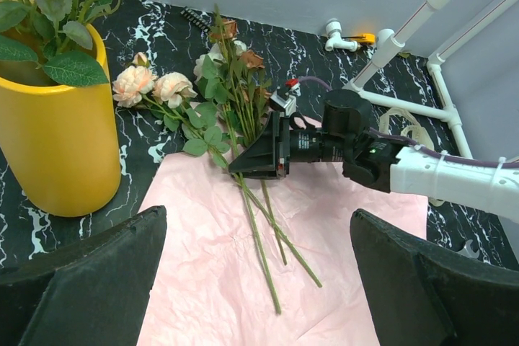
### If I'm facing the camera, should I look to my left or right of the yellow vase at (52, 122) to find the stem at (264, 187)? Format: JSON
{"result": "left"}

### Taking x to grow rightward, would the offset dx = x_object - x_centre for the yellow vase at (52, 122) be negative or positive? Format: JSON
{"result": "negative"}

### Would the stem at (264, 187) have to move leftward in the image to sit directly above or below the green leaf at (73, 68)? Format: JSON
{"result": "yes"}

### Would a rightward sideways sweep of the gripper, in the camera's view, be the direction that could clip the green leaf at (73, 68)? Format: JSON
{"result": "no"}

